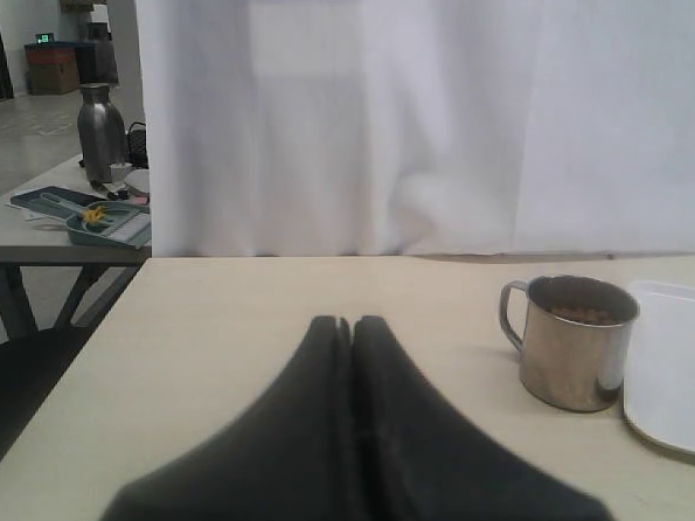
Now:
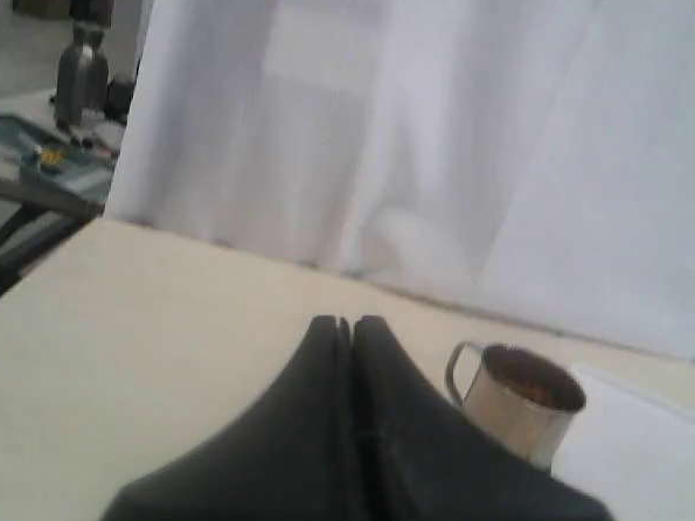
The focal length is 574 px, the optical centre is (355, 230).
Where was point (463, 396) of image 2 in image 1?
[520, 334]
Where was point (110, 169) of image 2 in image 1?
[148, 212]
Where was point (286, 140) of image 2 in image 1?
[296, 140]
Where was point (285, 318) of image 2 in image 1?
[337, 305]
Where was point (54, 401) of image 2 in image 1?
[145, 426]
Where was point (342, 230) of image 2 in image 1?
[371, 211]
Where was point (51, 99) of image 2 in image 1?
[81, 164]
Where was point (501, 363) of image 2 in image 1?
[548, 296]
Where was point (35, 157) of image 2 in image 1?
[79, 219]
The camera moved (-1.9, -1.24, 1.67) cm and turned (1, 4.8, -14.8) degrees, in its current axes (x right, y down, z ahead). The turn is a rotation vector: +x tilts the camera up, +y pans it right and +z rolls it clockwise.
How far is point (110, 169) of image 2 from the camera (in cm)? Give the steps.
In image 1: (148, 212)
Lens distortion: small
Corrected for the turn = (148, 212) rotated by (-1, -4.8, 14.8) degrees = (103, 161)
Shift in y = 161 − 169 = -8 px, too small to triangulate
Depth ≈ 82.4 cm
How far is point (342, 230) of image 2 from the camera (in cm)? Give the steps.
In image 1: (371, 211)
Lens distortion: small
Corrected for the turn = (371, 211) rotated by (-1, -4.8, 14.8) degrees = (326, 219)
Shift in x = 326 − 342 = -16 px
Pixels from centre = 326 − 355 = -29 px
Depth = (focal length × move right − pixels from centre × move ahead) / shift = (574 × (-1.9) − (-29) × 1.67) / (-16) = (-1090.6 − (-48.43)) / (-16) = -1042.17 / (-16) = 65.1 cm
